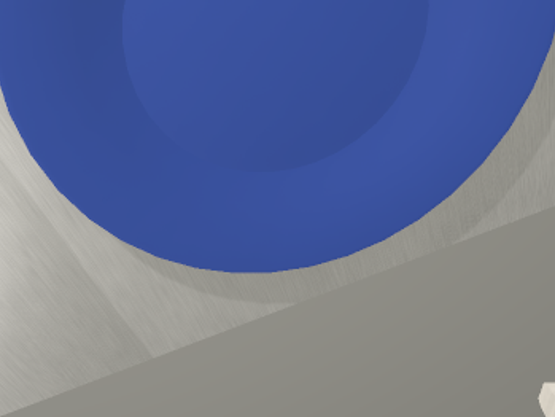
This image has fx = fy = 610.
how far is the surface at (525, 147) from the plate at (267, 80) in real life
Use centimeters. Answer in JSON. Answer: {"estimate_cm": 15.8}
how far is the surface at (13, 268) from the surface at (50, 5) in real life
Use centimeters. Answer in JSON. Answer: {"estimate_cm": 15.3}
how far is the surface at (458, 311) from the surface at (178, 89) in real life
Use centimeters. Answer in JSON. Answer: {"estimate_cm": 168.3}
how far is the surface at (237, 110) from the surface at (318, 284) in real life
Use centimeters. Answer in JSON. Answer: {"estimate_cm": 13.4}
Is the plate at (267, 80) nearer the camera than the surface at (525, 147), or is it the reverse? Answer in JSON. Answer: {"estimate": "plate at (267, 80)"}
